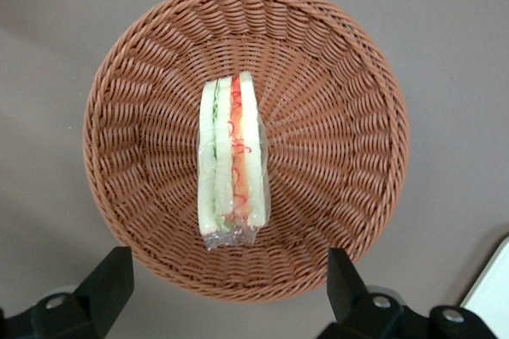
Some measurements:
Prompt: Would a gripper nudging the reddish-brown woven basket near (340,151) straight to the image's closest side edge push it left or right?
Response: right

Prompt: If you ran np.fliplr on the photo, which side would the reddish-brown woven basket near (340,151) appear on, right or left?
Response: left

Prompt: Is the claim 'the cream tray near (503,278) is not on the left side of the photo' correct?
Response: yes

